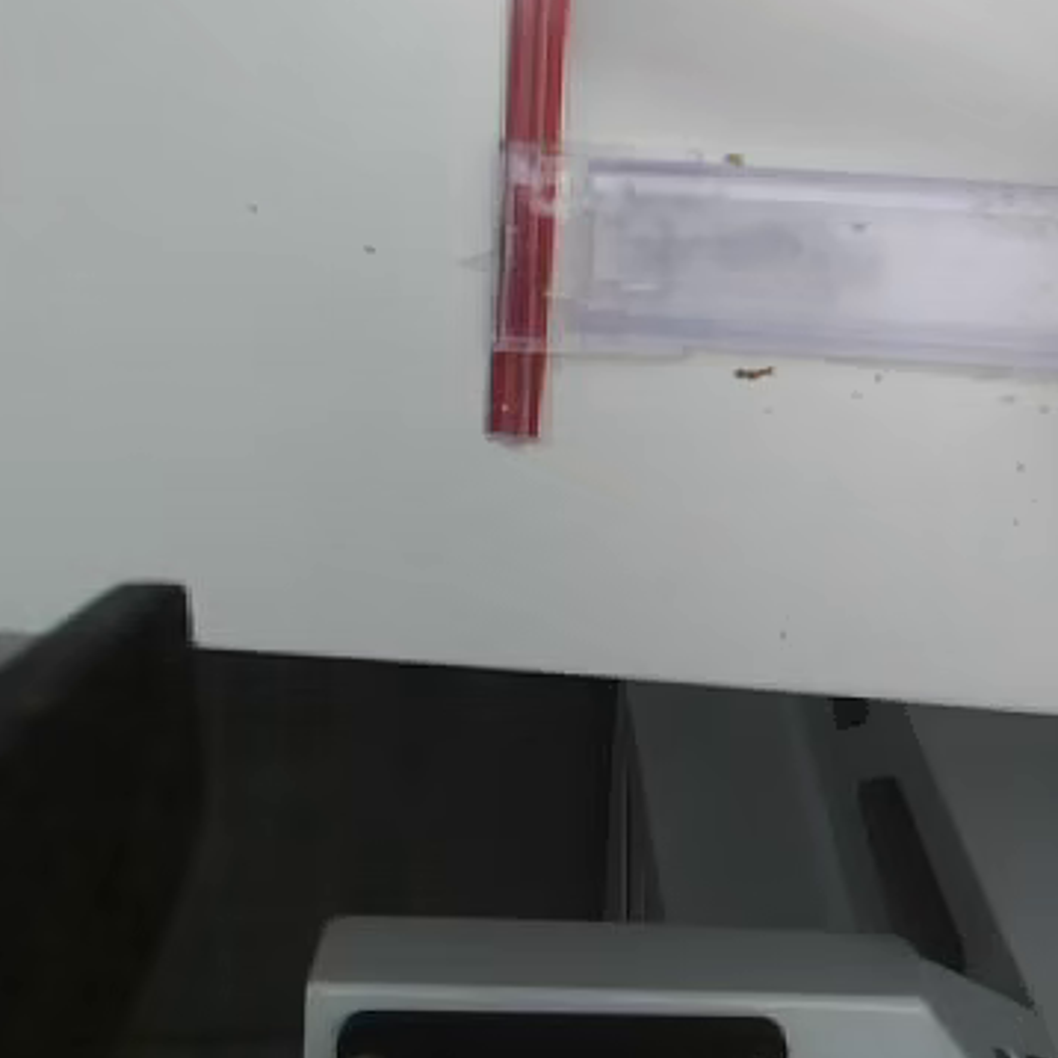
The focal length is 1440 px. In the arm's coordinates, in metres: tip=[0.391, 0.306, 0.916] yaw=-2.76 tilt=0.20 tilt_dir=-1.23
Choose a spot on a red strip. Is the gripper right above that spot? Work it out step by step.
Red strip: at (539, 28)
Going straight down, the gripper lands at: (629, 350)
Offset right in the picture ≈ -0.016 m
Offset up in the picture ≈ 0.059 m
Picture right, in the arm's axes = (cos(yaw), sin(yaw)) = (cos(-2.76), sin(-2.76)) = (-0.928, -0.372)
Picture up, in the arm's axes = (-sin(yaw), cos(yaw)) = (0.372, -0.928)
Move = offset right * picture right + offset up * picture up = -0.016 * (-0.928, -0.372) + 0.059 * (0.372, -0.928) = (0.037, -0.049) m
Goal = tip + move = (0.391, 0.306) + (0.037, -0.049) = (0.428, 0.257) m
Length of the move = sqrt(0.037^2 + (-0.049)^2) = 0.061 m
Lined up (within 0.02 m)? 0.061 >= 0.02, so no
